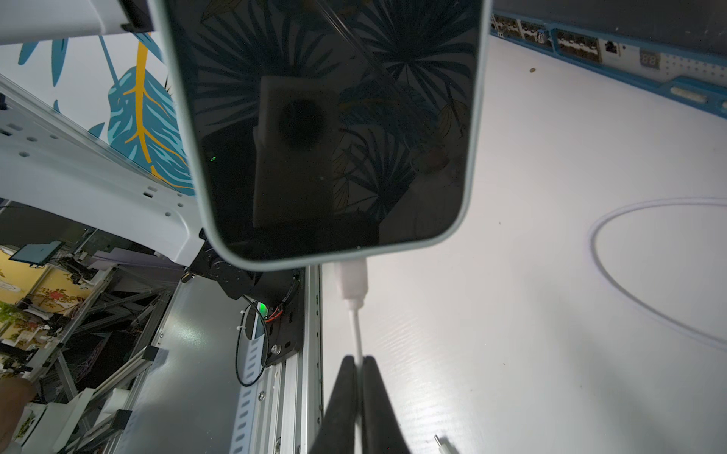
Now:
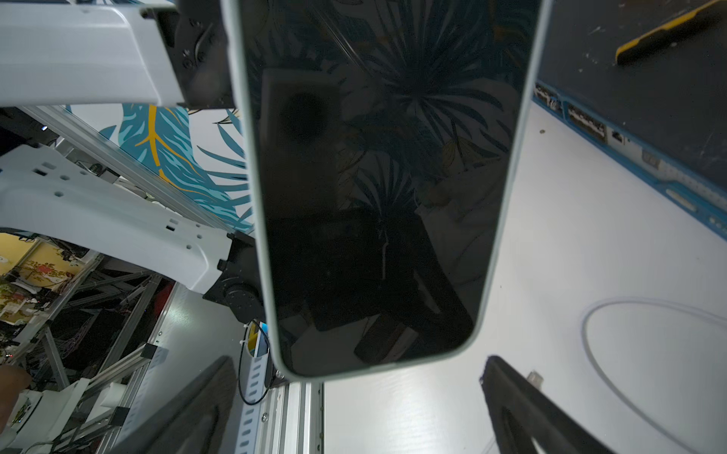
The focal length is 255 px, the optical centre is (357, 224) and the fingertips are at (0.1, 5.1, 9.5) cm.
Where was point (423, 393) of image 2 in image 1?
[423, 344]
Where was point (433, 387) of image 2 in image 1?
[434, 336]
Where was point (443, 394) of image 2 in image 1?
[445, 341]
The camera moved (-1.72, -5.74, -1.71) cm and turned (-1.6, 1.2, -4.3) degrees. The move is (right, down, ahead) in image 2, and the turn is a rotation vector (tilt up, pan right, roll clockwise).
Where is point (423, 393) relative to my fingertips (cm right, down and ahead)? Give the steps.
Match in image 1: (423, 344)
Lens distortion: small, but non-square pixels can throw off triangulation
Depth ≈ 24.8 cm
Right of the camera ≈ 6.4 cm
Down from the camera ≈ 15.3 cm
From the fingertips = (right, down, depth) − fingertips = (6.4, 15.3, 24.8) − (0.1, 5.1, 9.5) = (6.3, 10.2, 15.3) cm
Is that point where the fingertips would close? no
